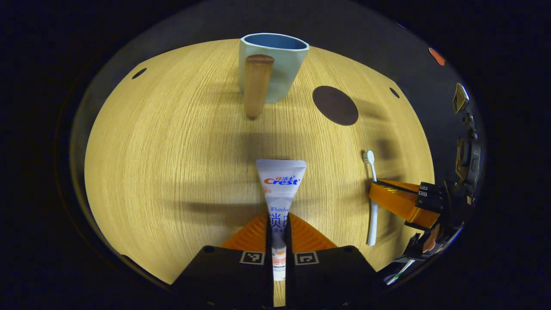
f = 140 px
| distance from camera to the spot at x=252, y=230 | 4 inches |
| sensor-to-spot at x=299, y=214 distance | 6 inches |
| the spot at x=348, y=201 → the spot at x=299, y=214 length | 3 inches |
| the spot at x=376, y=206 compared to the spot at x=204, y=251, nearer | the spot at x=204, y=251 |
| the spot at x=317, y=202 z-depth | 7 inches |
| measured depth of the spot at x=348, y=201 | 7 inches |
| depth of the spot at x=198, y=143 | 6 inches |
